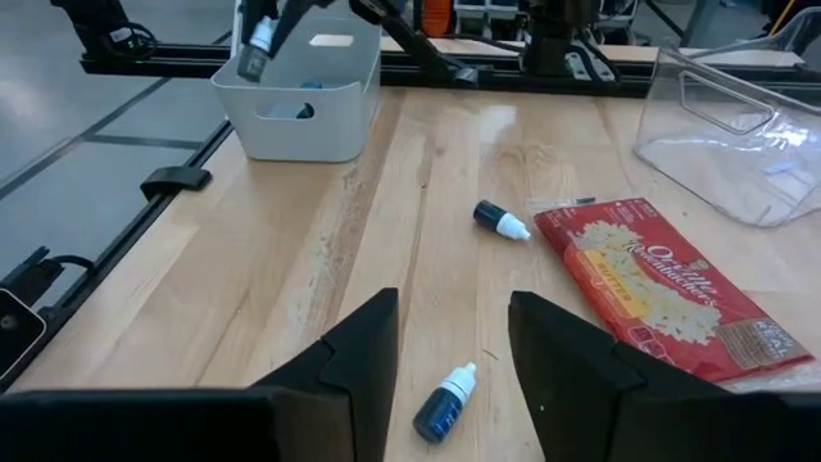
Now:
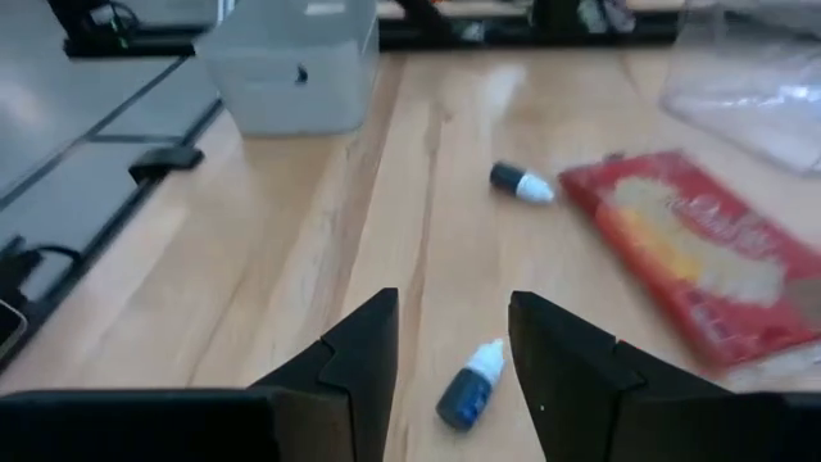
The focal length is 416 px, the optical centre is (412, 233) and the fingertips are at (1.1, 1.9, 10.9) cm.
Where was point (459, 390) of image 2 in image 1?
[434, 407]
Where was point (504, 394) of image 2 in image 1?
[473, 411]
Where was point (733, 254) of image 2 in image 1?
[680, 298]
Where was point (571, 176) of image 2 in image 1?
[546, 217]
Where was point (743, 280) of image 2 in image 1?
[686, 321]
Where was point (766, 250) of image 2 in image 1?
[708, 296]
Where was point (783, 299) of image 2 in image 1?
[718, 339]
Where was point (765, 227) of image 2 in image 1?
[709, 275]
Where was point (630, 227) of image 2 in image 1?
[594, 268]
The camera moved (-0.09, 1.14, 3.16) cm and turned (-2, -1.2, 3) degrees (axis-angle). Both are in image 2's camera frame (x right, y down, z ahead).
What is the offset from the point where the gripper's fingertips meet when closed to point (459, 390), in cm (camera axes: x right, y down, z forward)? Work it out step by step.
Match in image 1: (434, 407)
Lens distortion: small
With the camera's turn undone = (434, 407) rotated by (2, 1.2, -3) degrees = (451, 389)
Shift in x = 451 − 459 = -8 px, too small to triangulate
Estimated depth ≈ 19.3 cm
Right of the camera = (x − centre x) × depth ÷ focal length = (459 − 412) × 19.3 ÷ 416 = 2.2 cm
Down from the camera = (y − centre y) × depth ÷ focal length = (390 − 233) × 19.3 ÷ 416 = 7.3 cm
From the fingertips = (right, down, depth) − fingertips = (2.2, 7.3, 19.3) − (1.1, 1.9, 10.9) = (1.1, 5.4, 8.4) cm
Between the fingers? no
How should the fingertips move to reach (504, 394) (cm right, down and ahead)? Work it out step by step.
Match in image 1: (473, 411)
Lens distortion: small
With the camera's turn undone = (473, 411) rotated by (2, 1.2, -3) degrees = (490, 391)
Shift in x = 490 − 504 = -14 px
Pixels from centre = 490 − 412 = 78 px
Depth = (focal length × move right − pixels from centre × move ahead) ÷ shift = (416 × (-0.09) − 78 × 3.16) ÷ (-14) = (-37.44 − 246.48) ÷ (-14) = -283.92 ÷ (-14) = 20.3 cm
Right of the camera = (x − centre x) × depth ÷ focal length = (504 − 412) × 20.3 ÷ 416 = 4.5 cm
Down from the camera = (y − centre y) × depth ÷ focal length = (394 − 233) × 20.3 ÷ 416 = 7.9 cm
From the fingertips = (right, down, depth) − fingertips = (4.5, 7.9, 20.3) − (1.1, 1.9, 10.9) = (3.4, 6.0, 9.4) cm
Between the fingers? no
